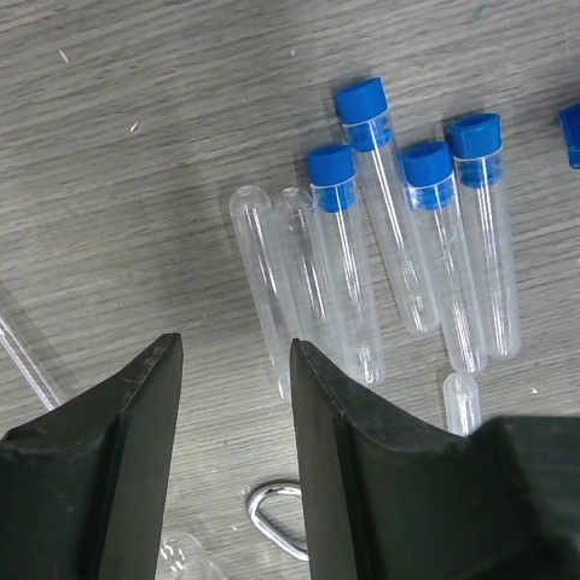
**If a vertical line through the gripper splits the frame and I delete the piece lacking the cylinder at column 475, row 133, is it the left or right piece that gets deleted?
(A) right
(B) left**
B

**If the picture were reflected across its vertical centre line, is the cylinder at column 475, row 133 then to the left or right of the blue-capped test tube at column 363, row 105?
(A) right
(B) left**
B

